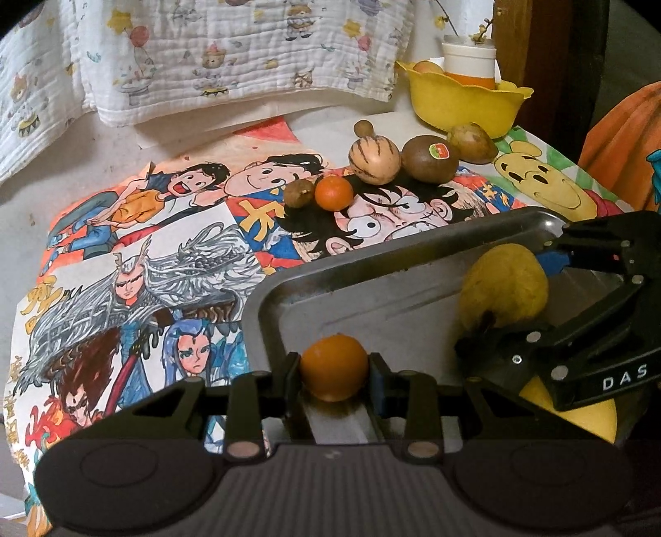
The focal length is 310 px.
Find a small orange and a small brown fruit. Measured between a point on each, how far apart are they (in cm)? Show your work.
Small orange: pixel (334, 371), depth: about 13.7 cm
Small brown fruit: pixel (298, 193), depth: about 26.5 cm
Gap in the image plane: about 12.7 cm
Depth gap = 26.5 - 13.7 = 12.8 cm
Total distance = sqrt(gap in the image plane^2 + depth gap^2) = sqrt(12.7^2 + 12.8^2) = 18.0 cm
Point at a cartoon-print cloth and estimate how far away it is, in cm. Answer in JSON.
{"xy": [144, 247], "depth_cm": 25.0}
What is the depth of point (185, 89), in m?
0.267
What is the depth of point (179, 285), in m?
0.217
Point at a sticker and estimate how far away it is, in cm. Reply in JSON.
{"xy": [439, 150], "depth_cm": 27.7}
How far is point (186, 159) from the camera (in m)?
0.359
